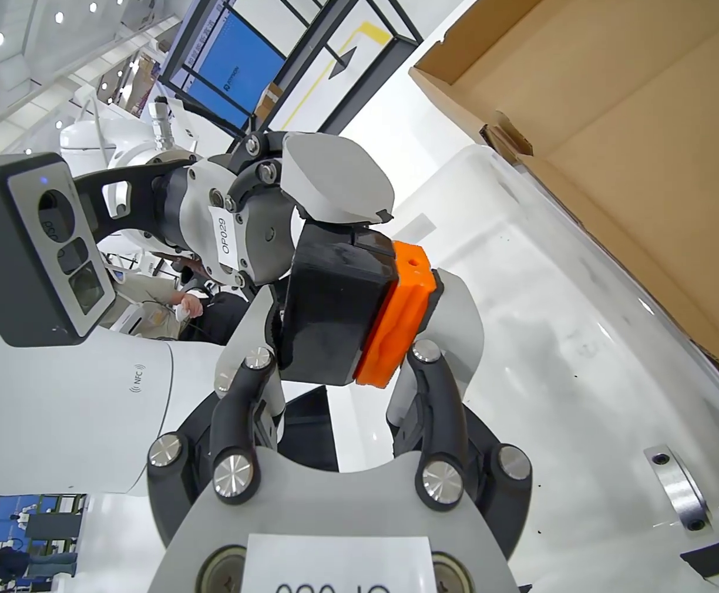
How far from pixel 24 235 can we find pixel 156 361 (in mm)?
340

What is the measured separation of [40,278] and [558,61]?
0.50 m

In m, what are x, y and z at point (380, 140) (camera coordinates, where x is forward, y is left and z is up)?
(0.521, -0.031, 0.287)

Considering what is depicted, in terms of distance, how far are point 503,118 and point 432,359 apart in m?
0.27

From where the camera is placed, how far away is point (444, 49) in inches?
15.03

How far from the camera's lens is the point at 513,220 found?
0.29 metres

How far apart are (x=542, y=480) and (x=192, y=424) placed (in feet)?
0.82

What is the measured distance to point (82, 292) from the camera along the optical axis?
9.7 centimetres

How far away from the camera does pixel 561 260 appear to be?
24.8cm

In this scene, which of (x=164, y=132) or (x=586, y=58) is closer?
(x=164, y=132)

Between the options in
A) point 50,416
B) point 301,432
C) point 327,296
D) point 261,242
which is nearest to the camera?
point 327,296

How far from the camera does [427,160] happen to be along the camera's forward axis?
1.368ft

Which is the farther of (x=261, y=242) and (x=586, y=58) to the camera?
(x=586, y=58)

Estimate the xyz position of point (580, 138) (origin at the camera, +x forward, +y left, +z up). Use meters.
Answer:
(0.245, -0.195, 0.140)

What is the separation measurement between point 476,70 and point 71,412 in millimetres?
672

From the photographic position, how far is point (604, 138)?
9.01 inches

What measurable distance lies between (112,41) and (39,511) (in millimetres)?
6512

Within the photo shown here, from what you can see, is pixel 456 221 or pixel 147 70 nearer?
pixel 456 221

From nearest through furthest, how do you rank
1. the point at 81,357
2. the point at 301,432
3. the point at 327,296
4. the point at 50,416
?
the point at 327,296 → the point at 50,416 → the point at 81,357 → the point at 301,432

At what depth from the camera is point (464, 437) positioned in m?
0.07

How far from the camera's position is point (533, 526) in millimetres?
202

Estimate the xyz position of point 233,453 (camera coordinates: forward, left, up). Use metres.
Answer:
(0.059, 0.028, -0.035)

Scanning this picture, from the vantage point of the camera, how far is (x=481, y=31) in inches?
14.69
